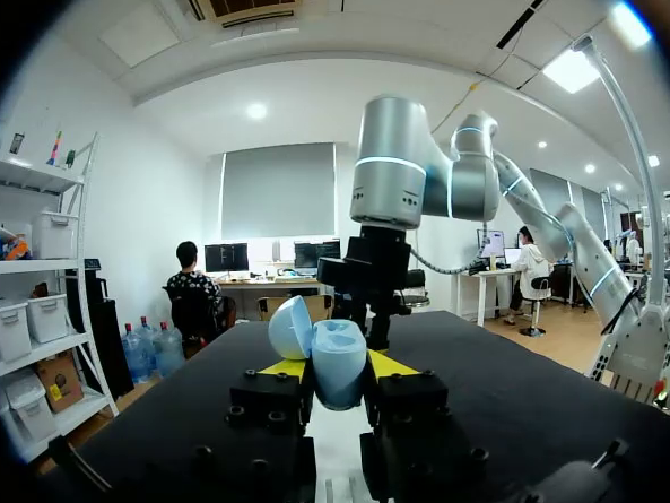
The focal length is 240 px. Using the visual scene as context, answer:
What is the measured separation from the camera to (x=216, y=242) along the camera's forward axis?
2.837 meters

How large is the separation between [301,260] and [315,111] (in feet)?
5.501

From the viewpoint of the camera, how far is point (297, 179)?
2.927 metres

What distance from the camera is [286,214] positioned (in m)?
2.899

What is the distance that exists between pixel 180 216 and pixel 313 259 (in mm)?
1697

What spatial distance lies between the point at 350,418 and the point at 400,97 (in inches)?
16.13

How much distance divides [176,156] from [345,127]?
2041 millimetres

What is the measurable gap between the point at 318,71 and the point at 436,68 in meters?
0.976

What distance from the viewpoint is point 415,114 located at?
0.265 meters

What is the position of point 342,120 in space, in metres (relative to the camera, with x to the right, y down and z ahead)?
(0.084, -1.477, 2.393)

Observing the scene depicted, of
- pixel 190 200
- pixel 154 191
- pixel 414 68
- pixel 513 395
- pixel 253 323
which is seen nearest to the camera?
pixel 513 395

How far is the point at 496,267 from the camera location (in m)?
2.240

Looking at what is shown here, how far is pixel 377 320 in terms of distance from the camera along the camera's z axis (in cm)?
30.3

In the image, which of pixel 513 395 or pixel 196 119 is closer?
pixel 513 395

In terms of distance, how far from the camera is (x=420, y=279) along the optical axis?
80.73 inches

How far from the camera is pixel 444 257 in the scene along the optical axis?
9.147ft

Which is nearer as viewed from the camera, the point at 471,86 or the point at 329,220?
the point at 471,86

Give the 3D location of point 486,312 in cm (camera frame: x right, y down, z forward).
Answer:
(205.7, 80.8, 268.6)

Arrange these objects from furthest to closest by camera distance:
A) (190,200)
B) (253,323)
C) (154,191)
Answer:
(190,200) > (154,191) > (253,323)

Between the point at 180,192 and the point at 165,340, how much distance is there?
1767 millimetres

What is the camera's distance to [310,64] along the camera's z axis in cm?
145.0

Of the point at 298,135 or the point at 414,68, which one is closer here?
the point at 414,68

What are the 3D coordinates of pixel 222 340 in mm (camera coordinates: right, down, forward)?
(-279, 216, 509)
